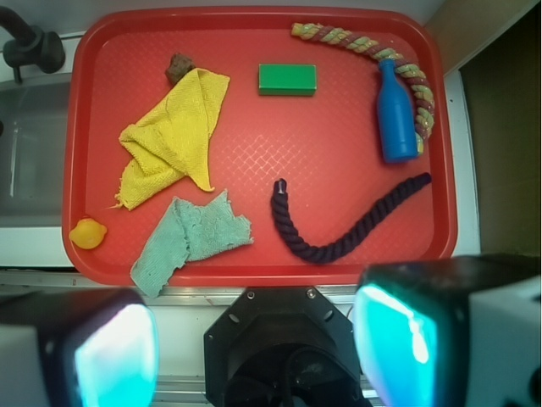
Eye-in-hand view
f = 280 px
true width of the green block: 34 millimeters
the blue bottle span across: 36 millimeters
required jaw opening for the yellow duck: 31 millimeters
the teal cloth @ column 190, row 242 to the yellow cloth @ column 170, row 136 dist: 112 millimeters
